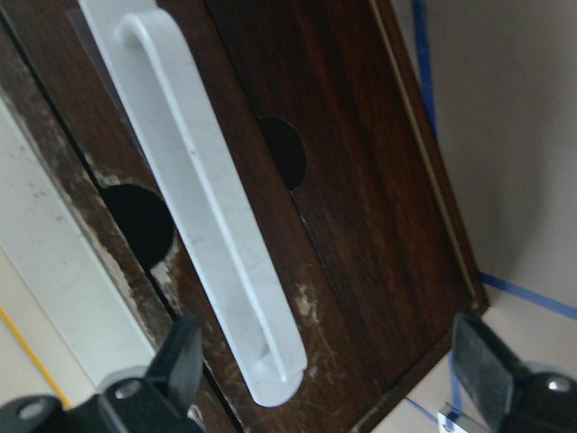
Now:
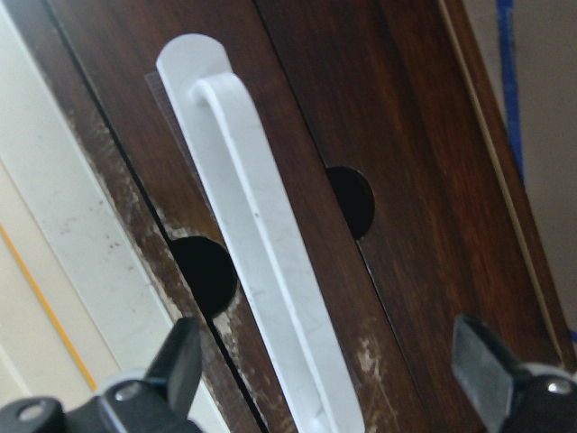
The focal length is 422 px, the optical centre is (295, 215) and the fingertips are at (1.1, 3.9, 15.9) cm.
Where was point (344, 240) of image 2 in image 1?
[278, 190]
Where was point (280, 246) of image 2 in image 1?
[217, 184]
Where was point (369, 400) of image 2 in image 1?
[308, 342]
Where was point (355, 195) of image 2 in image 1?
[287, 146]
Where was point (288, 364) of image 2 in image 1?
[229, 310]
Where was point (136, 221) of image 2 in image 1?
[63, 166]
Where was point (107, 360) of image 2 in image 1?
[38, 316]
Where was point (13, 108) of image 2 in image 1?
out of view
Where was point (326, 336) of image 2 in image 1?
[268, 272]
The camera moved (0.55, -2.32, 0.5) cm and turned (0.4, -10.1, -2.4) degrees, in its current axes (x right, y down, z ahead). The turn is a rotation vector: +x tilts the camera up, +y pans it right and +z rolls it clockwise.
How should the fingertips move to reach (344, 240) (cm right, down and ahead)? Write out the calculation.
Match in image 1: (278, 190)
Lens distortion: small
Corrected for the turn = (278, 190) rotated by (-0.4, 10.1, 2.4) degrees = (354, 194)
Shift in y = 194 − 240 = -46 px
Pixels from centre = 194 − 215 = -21 px
Depth = (focal length × move down − pixels from centre × move ahead) / shift = (422 × (-2.32) − (-21) × 0.5) / (-46) = (-979.04 − (-10.5)) / (-46) = -968.54 / (-46) = 21.1 cm
Right of the camera = (x − centre x) × depth / focal length = (344 − 295) × 21.1 / 422 = 2.5 cm
Down from the camera = (y − centre y) × depth / focal length = (240 − 215) × 21.1 / 422 = 1.2 cm
From the fingertips = (right, down, depth) − fingertips = (2.5, 1.2, 21.1) − (1.1, 3.9, 15.9) = (1.4, -2.7, 5.2) cm
Between the fingers? no
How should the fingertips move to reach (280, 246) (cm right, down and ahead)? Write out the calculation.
Match in image 1: (217, 184)
Lens distortion: small
Corrected for the turn = (217, 184) rotated by (-0.4, 10.1, 2.4) degrees = (294, 186)
Shift in y = 186 − 246 = -60 px
Pixels from centre = 186 − 215 = -29 px
Depth = (focal length × move down − pixels from centre × move ahead) / shift = (422 × (-2.32) − (-29) × 0.5) / (-60) = (-979.04 − (-14.5)) / (-60) = -964.54 / (-60) = 16.1 cm
Right of the camera = (x − centre x) × depth / focal length = (280 − 295) × 16.1 / 422 = -0.6 cm
Down from the camera = (y − centre y) × depth / focal length = (246 − 215) × 16.1 / 422 = 1.2 cm
From the fingertips = (right, down, depth) − fingertips = (-0.6, 1.2, 16.1) − (1.1, 3.9, 15.9) = (-1.7, -2.7, 0.2) cm
Between the fingers? no
